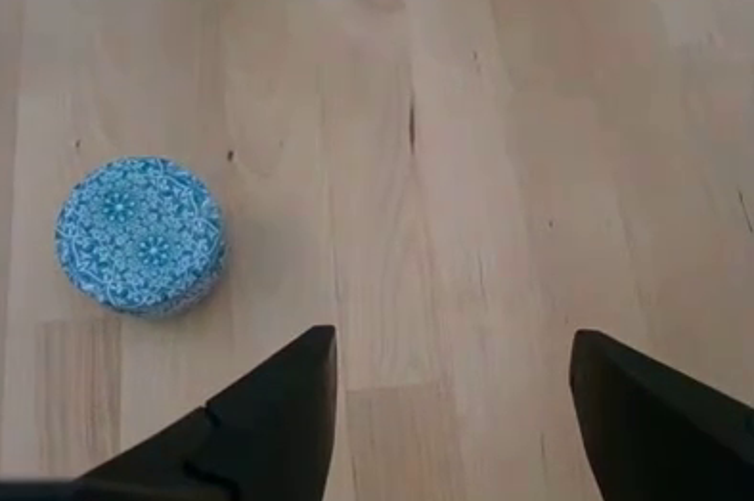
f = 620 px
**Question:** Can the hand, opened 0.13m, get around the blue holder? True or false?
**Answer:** True

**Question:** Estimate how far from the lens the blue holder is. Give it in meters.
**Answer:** 0.237m

